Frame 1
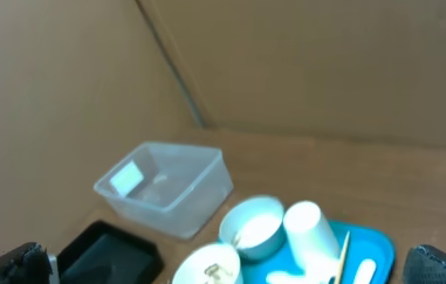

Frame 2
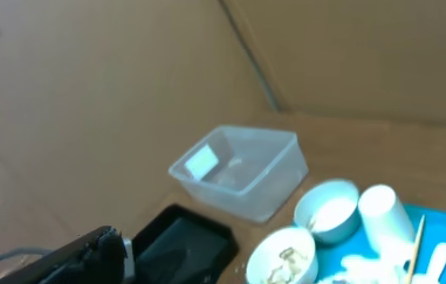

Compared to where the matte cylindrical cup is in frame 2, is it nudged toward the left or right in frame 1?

Left

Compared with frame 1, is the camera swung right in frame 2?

No

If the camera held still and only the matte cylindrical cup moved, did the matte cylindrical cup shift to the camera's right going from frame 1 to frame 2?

Yes

